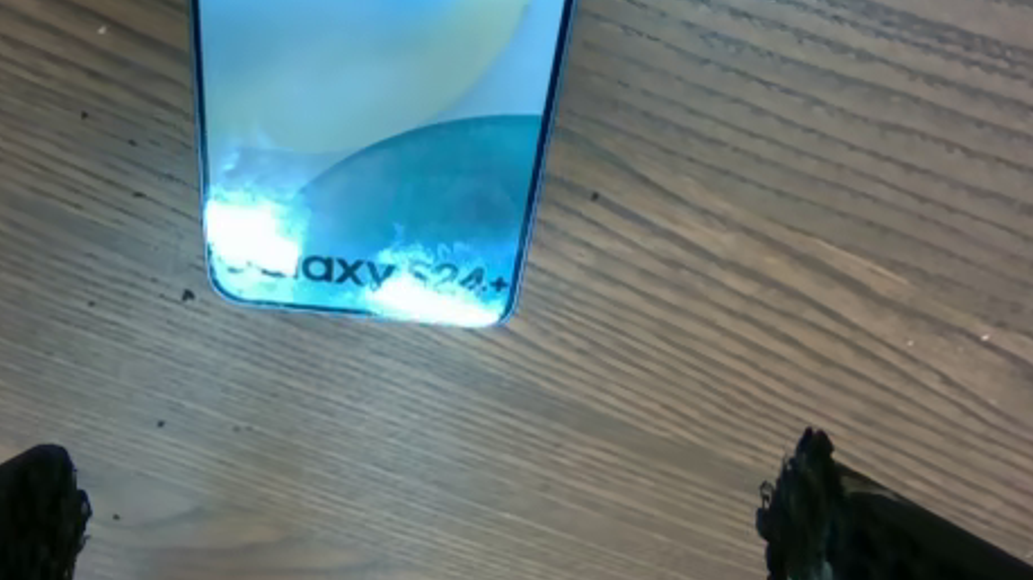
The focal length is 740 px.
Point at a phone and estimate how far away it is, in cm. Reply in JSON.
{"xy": [382, 48], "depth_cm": 14.6}
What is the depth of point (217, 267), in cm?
17.4
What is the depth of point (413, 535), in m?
0.237
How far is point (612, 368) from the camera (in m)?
0.200
